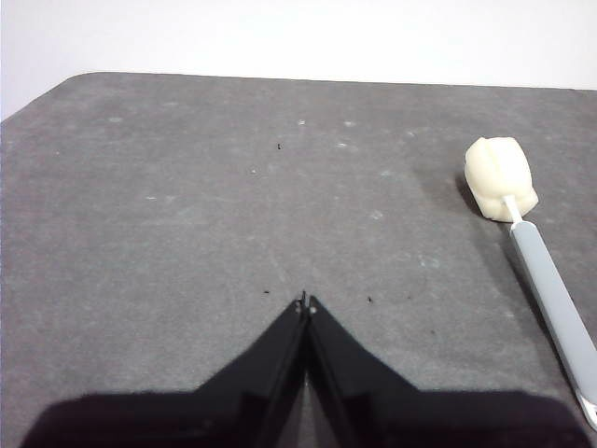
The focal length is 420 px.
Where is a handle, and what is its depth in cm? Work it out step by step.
Location: (571, 336)
Opposite edges: (550, 329), (579, 316)
Span in the image = sqrt((579 - 550)^2 + (329 - 316)^2) = 32 px
Actual span ≈ 2.0 cm
Depth = focal length * actual span / span in the image = 420 * 2.0 / 32 = 26.2 cm
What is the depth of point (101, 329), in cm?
26.0
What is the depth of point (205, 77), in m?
0.70
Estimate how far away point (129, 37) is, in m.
0.67
